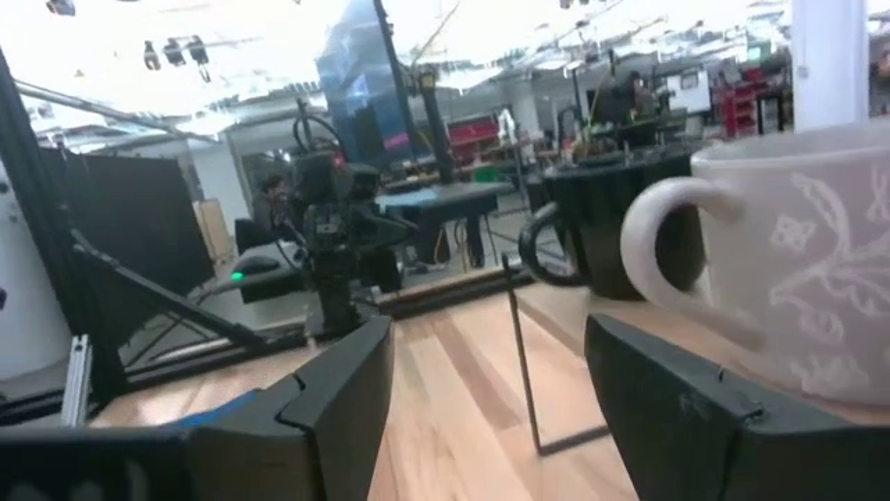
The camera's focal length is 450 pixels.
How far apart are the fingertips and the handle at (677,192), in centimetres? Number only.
10.0

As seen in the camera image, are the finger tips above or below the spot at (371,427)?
Above.

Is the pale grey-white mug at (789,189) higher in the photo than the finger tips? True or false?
True.

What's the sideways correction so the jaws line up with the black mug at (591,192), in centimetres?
7.6 to the right

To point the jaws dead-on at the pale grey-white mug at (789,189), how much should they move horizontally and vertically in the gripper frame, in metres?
0.103 to the right, 0.024 up

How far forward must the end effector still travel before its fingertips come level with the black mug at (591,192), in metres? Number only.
0.170

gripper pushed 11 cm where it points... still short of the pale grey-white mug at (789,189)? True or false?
False.

